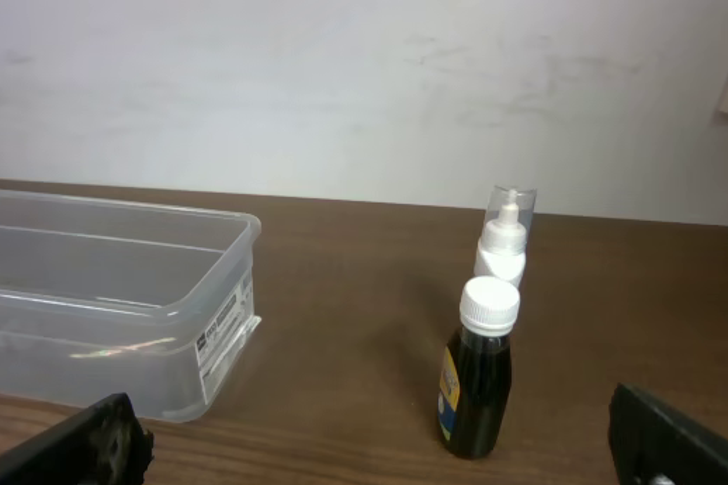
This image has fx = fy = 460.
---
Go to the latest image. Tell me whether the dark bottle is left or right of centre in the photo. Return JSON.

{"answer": "right"}

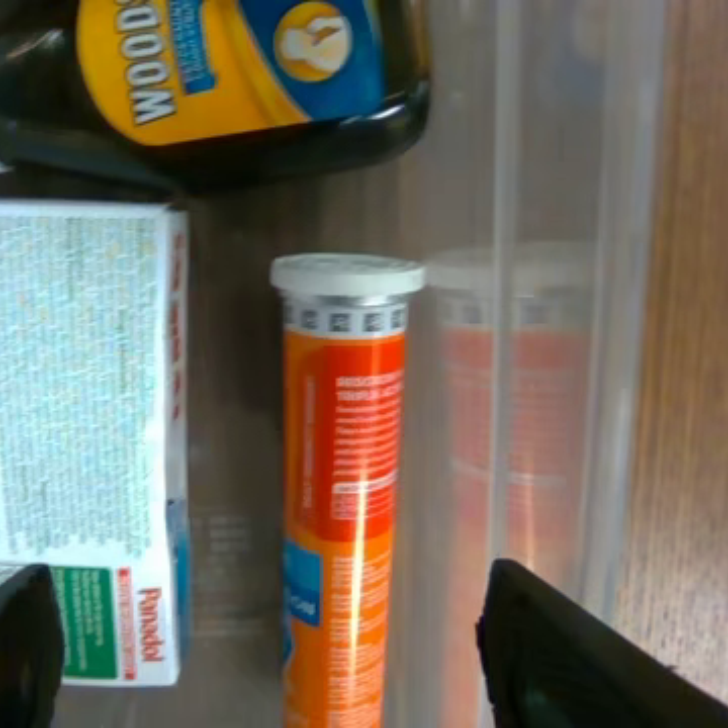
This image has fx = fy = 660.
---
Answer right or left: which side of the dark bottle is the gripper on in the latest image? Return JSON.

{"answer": "right"}

